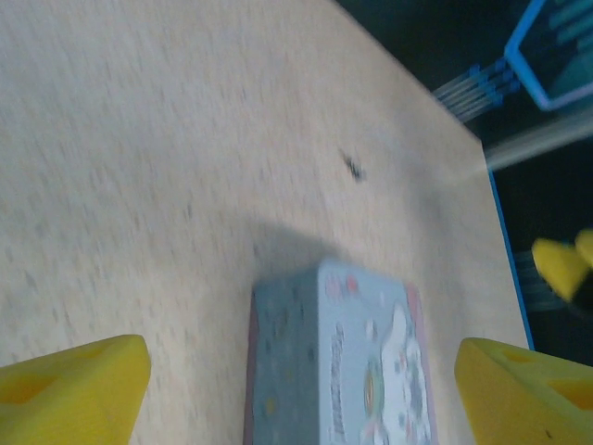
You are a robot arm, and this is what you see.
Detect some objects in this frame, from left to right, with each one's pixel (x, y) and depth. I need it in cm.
light blue box: [337, 356]; 22.5 cm
blue metal frame: [514, 57]; 63.8 cm

